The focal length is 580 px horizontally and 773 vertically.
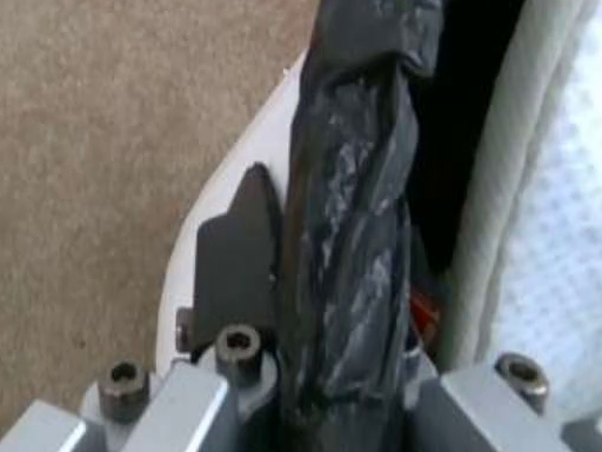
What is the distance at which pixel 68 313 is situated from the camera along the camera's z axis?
37.5 centimetres

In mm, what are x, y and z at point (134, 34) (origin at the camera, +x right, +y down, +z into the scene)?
(-140, -121, 465)

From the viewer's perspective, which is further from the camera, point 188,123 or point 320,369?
point 188,123

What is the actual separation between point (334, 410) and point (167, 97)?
0.396 m

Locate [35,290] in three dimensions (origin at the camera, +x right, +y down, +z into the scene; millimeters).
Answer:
(-182, 33, 374)

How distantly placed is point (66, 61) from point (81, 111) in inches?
1.50

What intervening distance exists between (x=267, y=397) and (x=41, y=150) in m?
0.370

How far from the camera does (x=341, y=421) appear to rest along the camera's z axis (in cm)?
8.8

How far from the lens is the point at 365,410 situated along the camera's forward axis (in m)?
0.089

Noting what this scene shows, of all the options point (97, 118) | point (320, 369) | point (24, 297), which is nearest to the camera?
point (320, 369)

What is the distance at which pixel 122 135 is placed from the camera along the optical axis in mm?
432

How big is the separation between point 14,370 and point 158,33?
235 millimetres

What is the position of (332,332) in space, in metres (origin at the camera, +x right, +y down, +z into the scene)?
(0.004, 0.012, 0.090)

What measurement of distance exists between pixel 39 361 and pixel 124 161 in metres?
0.128

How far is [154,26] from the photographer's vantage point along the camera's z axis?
47.4 centimetres

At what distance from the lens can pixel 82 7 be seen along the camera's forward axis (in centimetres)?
46.1

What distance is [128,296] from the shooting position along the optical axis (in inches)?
15.42

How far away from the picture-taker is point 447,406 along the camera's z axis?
0.091m

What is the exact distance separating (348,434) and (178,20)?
17.28 inches

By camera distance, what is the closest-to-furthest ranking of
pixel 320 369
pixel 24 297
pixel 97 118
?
1. pixel 320 369
2. pixel 24 297
3. pixel 97 118

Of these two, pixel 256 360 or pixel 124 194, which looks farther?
pixel 124 194

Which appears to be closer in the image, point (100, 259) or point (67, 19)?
point (100, 259)

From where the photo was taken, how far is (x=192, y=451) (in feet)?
0.256
